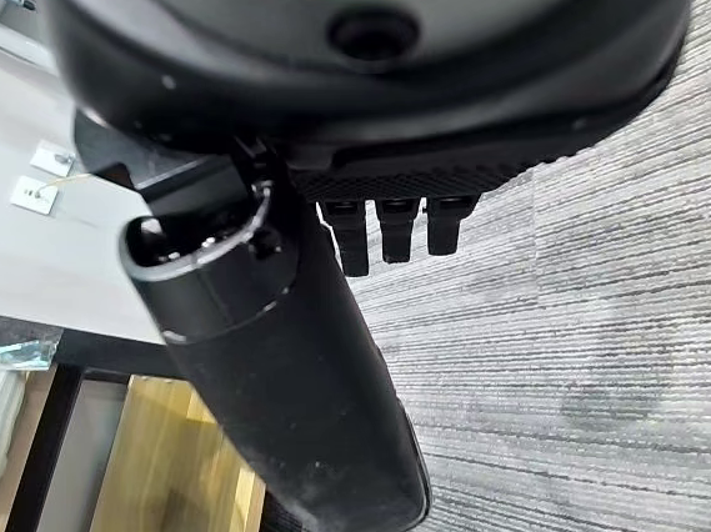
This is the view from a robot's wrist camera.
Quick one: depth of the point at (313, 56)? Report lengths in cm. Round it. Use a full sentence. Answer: The point at (313, 56) is at a depth of 4 cm.
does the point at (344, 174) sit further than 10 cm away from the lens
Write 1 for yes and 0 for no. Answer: 0
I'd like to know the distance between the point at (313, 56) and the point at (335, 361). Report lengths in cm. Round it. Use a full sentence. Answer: Taking depth into account, the point at (313, 56) and the point at (335, 361) are 5 cm apart.
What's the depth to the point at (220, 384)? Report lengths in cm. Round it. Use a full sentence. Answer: The point at (220, 384) has a depth from the camera of 6 cm.
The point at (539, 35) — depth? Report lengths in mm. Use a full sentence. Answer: The point at (539, 35) lies at roughly 43 mm from the camera.
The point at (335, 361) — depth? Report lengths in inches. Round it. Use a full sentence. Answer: Looking through the camera, the point at (335, 361) is about 3 in away.
